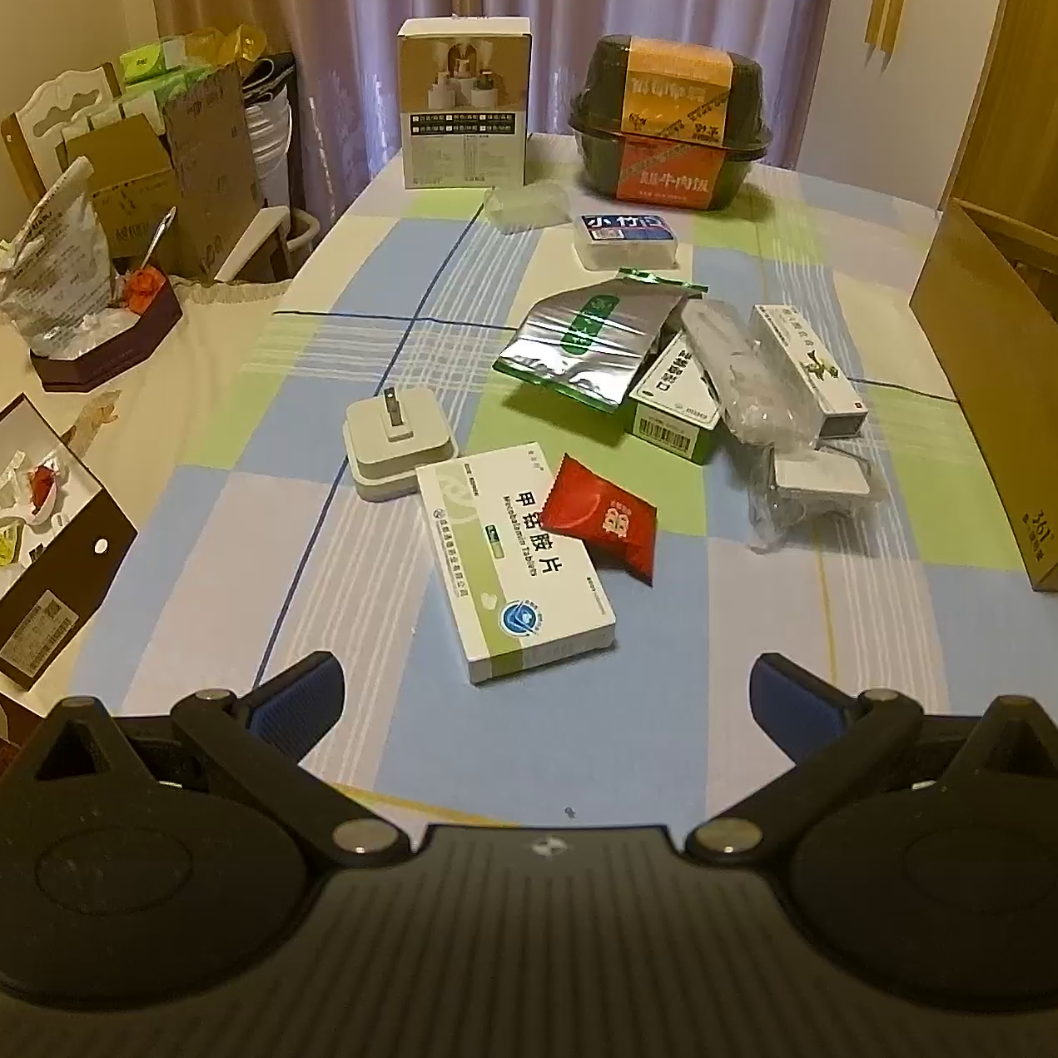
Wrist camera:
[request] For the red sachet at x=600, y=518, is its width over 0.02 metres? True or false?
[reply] true
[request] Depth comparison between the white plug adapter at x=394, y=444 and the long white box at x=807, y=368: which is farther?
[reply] Of the white plug adapter at x=394, y=444 and the long white box at x=807, y=368, the more remote from the camera is the long white box.
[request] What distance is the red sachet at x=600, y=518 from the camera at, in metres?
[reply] The red sachet at x=600, y=518 appears at a camera distance of 0.31 metres.
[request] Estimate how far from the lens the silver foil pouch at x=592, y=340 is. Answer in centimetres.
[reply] The silver foil pouch at x=592, y=340 is at a depth of 38 centimetres.
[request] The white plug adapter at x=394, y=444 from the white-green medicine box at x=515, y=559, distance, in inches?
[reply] As the crow flies, the white plug adapter at x=394, y=444 to the white-green medicine box at x=515, y=559 is 4 inches.
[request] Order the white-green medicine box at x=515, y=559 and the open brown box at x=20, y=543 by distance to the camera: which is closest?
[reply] Between the open brown box at x=20, y=543 and the white-green medicine box at x=515, y=559, the nearer to the camera turns out to be the white-green medicine box.
